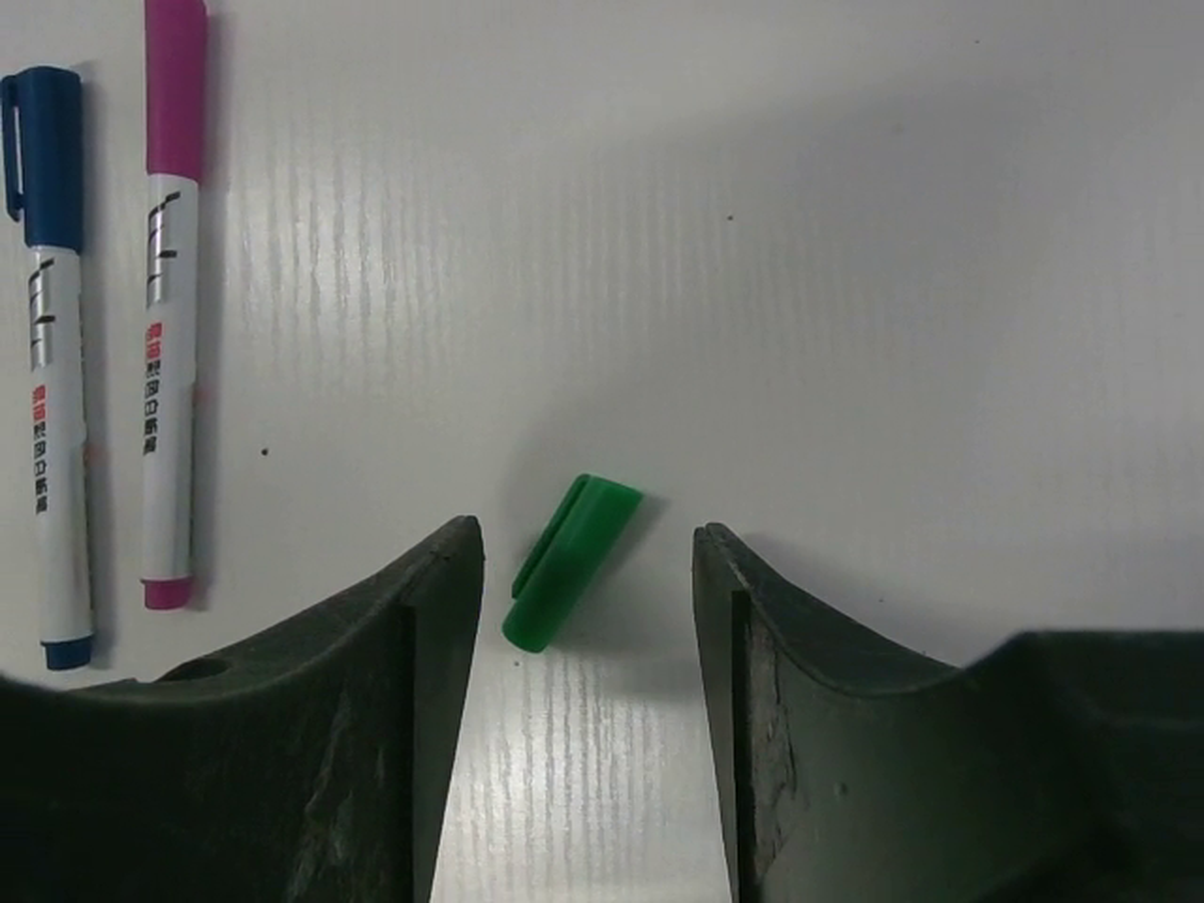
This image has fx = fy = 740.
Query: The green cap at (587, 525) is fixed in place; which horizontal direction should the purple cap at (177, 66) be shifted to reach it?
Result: Right
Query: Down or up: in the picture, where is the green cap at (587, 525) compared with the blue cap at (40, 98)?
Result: Down
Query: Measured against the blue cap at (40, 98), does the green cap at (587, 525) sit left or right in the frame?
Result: Right
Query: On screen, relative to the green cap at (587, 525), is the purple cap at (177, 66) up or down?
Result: Up
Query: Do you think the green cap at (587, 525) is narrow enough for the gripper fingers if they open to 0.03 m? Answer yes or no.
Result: Yes
